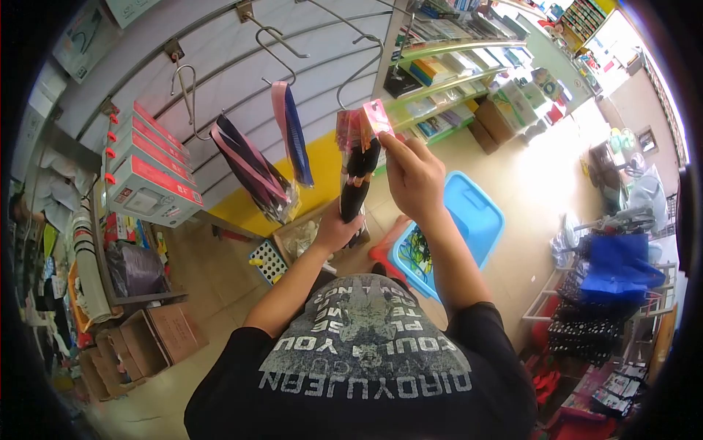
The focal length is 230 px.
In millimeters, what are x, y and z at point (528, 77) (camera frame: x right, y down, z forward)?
(1246, -1004, 953)

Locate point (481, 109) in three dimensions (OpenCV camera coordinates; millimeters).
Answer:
(1090, -930, 1472)

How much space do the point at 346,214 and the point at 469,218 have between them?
79.0 cm

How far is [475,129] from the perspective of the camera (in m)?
1.721

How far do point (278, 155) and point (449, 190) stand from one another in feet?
2.370

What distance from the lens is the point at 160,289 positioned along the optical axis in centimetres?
116.8

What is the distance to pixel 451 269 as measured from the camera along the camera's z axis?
31.7 centimetres

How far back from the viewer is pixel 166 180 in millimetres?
234

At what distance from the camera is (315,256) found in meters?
0.425

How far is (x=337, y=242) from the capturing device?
0.436 meters

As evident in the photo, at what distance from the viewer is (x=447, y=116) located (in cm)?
152.6

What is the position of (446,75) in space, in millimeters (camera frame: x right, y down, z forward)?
(446, -681, 824)

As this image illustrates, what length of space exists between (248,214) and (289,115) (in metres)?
0.700

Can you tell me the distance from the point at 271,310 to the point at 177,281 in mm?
1462

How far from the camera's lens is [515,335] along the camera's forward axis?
1438mm

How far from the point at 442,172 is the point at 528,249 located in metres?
2.219

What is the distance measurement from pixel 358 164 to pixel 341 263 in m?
1.221

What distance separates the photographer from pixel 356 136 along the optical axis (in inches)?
11.72
